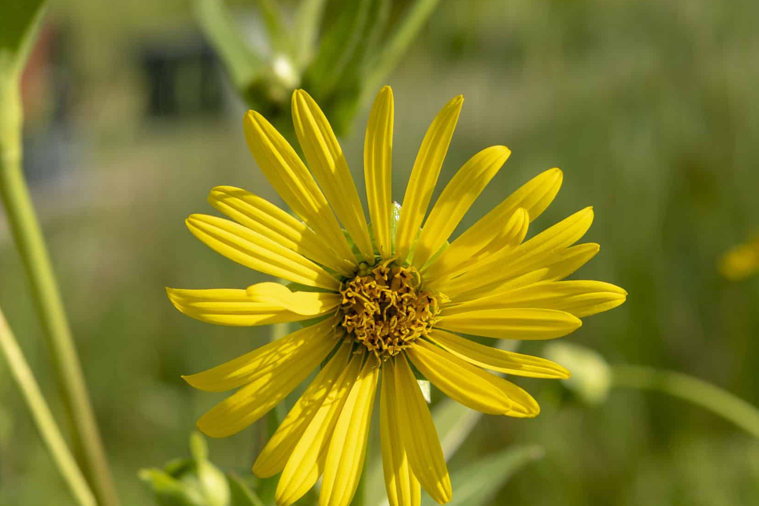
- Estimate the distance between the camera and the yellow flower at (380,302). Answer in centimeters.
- 19.1 centimeters.
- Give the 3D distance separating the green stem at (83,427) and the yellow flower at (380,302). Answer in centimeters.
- 5.2 centimeters.
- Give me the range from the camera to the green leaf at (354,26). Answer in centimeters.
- 20.5 centimeters.
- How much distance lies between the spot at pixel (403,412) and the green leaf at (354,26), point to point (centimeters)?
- 7.0 centimeters.
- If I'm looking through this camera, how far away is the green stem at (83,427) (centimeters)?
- 18.7 centimeters.
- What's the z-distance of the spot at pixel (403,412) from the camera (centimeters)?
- 18.9 centimeters.
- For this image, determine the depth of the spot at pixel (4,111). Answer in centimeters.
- 18.2 centimeters.
